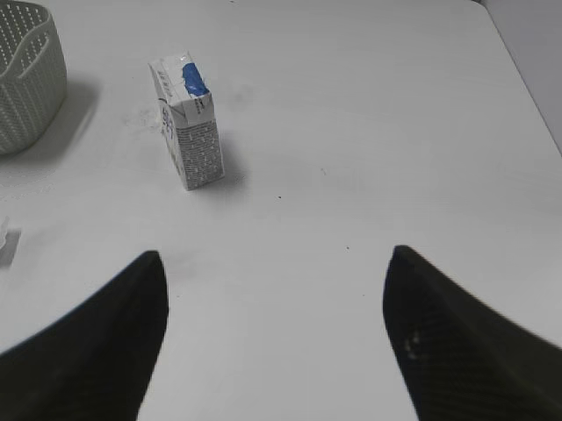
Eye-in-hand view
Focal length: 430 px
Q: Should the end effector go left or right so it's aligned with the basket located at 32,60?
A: Left
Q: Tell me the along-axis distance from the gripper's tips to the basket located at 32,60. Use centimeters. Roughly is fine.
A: 33 cm
